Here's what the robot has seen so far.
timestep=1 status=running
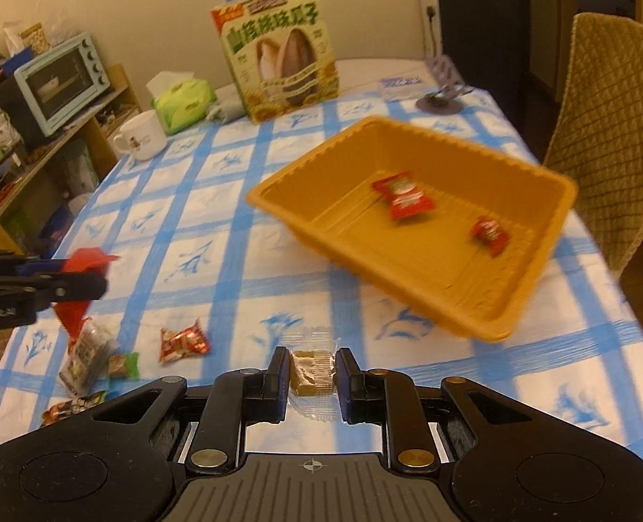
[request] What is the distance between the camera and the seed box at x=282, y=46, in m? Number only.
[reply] 0.542
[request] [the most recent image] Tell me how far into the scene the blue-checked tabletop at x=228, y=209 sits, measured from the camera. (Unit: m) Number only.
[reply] 0.455
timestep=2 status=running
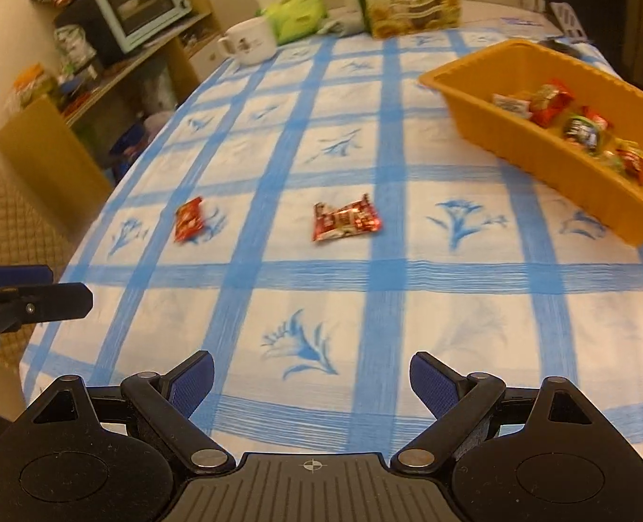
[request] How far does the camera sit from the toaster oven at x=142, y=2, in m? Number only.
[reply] 0.920
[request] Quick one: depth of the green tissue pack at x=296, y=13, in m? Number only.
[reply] 0.612
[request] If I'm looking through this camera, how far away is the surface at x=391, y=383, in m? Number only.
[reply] 0.206
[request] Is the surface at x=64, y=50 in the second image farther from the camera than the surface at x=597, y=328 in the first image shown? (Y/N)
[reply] Y
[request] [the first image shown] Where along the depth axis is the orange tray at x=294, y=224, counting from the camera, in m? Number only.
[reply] 0.304
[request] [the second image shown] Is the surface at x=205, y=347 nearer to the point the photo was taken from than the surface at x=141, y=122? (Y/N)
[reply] Y
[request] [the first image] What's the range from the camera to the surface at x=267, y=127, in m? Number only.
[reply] 0.610
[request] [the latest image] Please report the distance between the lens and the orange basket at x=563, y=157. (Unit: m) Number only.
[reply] 0.220
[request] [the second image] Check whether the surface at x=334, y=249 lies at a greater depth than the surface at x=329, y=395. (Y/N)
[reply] Y
